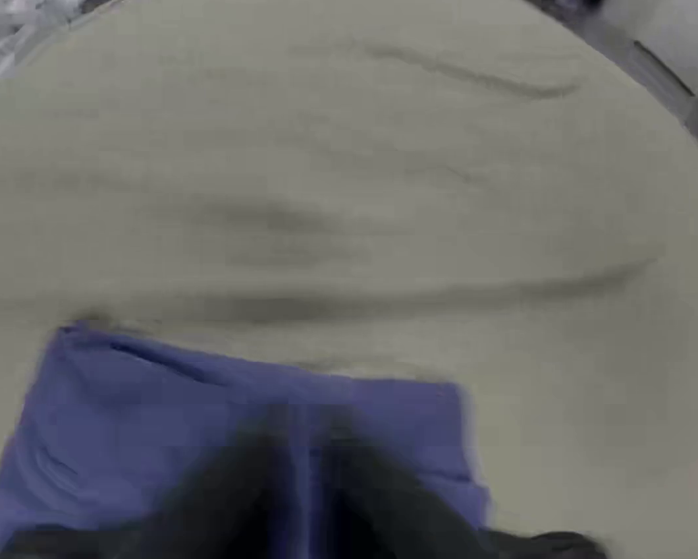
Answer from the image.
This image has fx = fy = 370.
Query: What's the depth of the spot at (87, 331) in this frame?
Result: 21.0 centimeters
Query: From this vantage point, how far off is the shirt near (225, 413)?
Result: 15.6 centimeters
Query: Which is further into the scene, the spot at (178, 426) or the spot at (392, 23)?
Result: the spot at (392, 23)
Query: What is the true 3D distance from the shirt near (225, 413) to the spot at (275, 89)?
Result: 32.5 centimeters
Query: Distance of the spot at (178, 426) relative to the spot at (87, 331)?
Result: 12.1 centimeters
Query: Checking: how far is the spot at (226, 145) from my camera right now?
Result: 30.3 centimeters
